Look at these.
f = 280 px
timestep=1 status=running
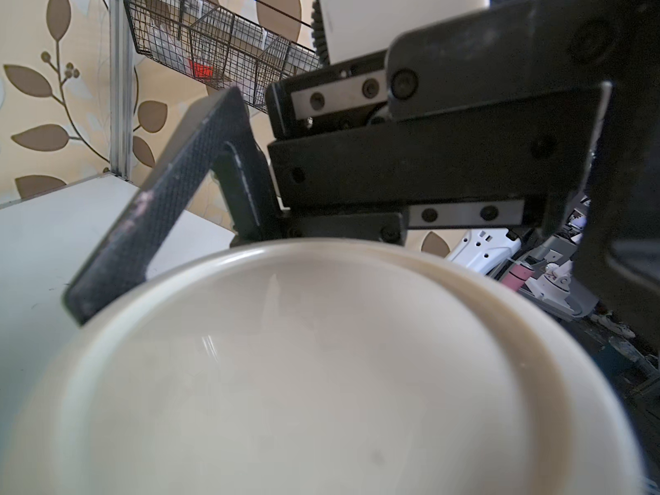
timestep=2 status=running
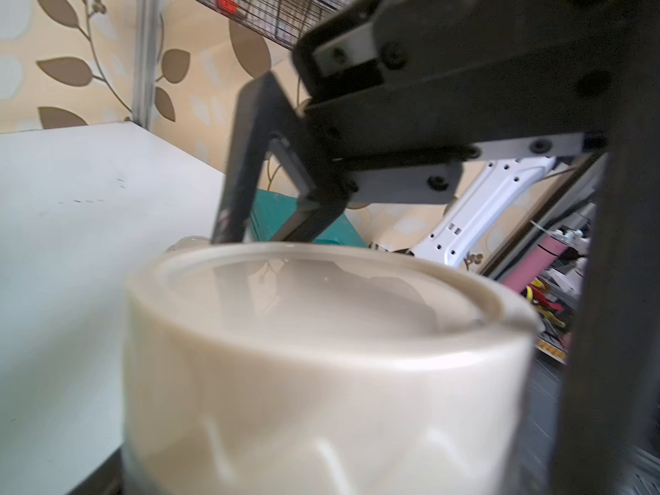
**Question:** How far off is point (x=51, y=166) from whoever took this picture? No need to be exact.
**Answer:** Approx. 443mm

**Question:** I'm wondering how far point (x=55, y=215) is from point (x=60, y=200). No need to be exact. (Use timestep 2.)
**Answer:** Approx. 37mm

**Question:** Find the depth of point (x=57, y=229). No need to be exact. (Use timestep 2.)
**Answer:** Approx. 360mm

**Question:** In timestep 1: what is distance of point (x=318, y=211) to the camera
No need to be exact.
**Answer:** Approx. 119mm

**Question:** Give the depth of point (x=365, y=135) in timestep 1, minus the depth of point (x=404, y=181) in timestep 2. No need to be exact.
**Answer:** -23mm

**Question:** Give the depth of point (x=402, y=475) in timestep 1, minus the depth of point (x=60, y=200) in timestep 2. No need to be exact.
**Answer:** -347mm

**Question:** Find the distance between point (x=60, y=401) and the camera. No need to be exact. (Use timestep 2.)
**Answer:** Approx. 234mm

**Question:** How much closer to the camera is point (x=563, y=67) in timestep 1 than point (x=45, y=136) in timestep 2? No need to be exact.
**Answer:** 414mm

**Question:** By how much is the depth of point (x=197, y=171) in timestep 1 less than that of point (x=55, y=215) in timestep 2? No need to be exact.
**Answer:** 298mm

